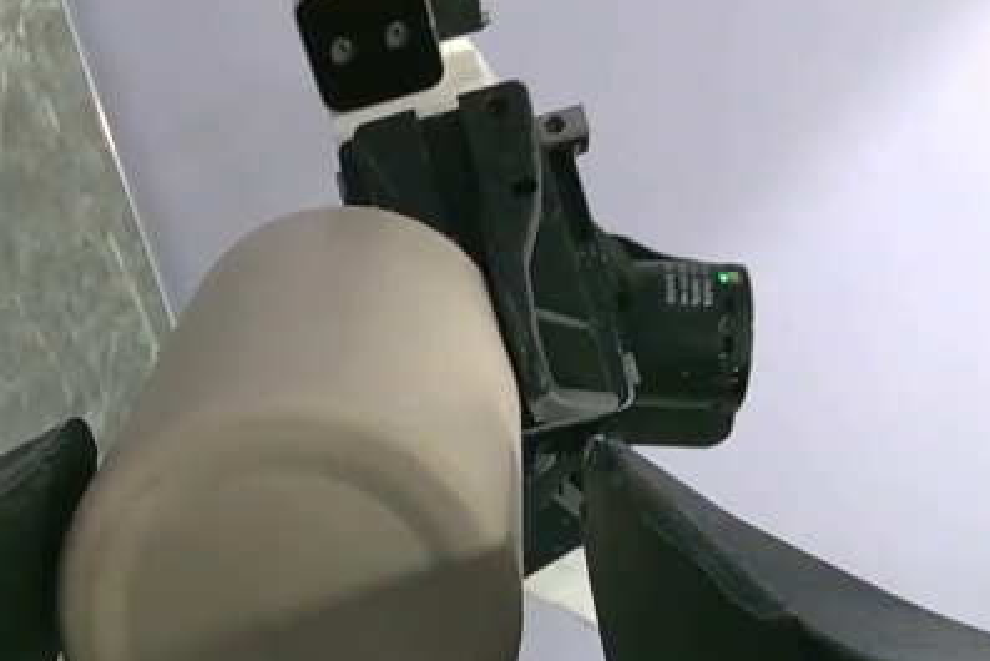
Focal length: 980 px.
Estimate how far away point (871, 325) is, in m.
0.731
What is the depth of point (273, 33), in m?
0.772
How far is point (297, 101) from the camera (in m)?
0.784
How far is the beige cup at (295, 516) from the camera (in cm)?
12.2
